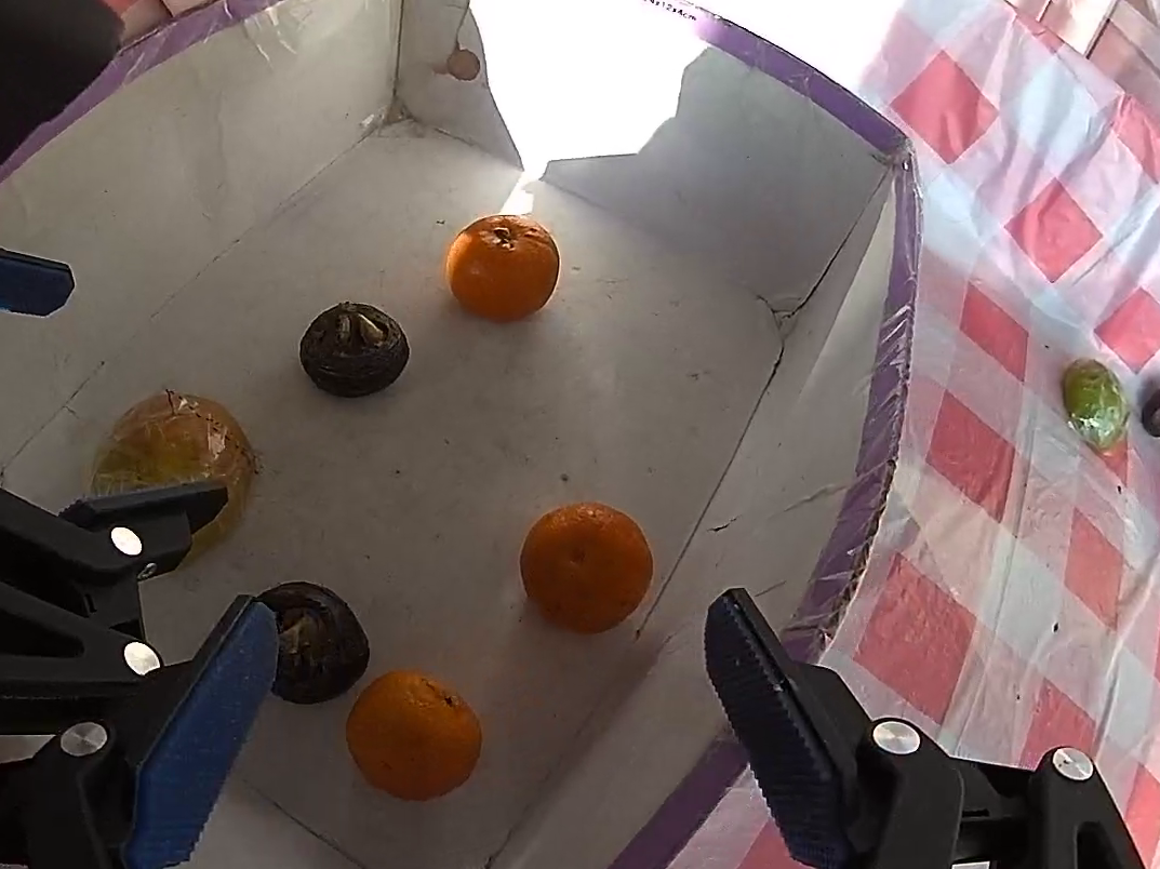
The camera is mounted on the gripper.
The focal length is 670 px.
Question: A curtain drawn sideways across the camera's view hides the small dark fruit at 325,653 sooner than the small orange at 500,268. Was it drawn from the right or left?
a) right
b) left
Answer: b)

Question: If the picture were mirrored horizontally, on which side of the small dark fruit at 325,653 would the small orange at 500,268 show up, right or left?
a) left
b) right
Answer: a)

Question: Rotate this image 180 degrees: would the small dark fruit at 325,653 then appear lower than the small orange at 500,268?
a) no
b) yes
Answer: a)

